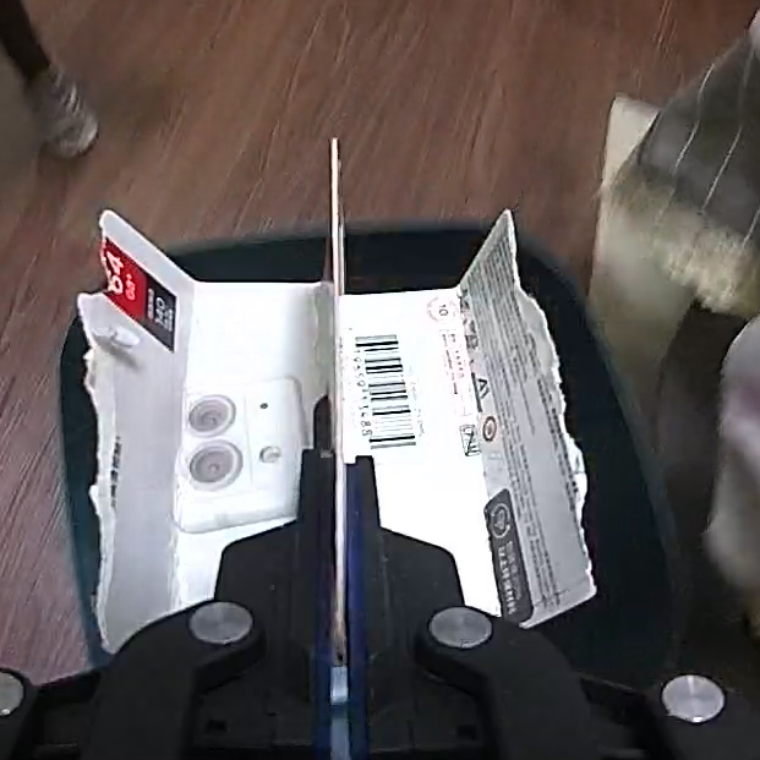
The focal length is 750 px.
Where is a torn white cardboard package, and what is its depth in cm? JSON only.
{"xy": [209, 377], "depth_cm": 14.2}
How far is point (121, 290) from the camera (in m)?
0.124
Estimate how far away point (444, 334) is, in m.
0.150
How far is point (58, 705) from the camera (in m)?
0.069
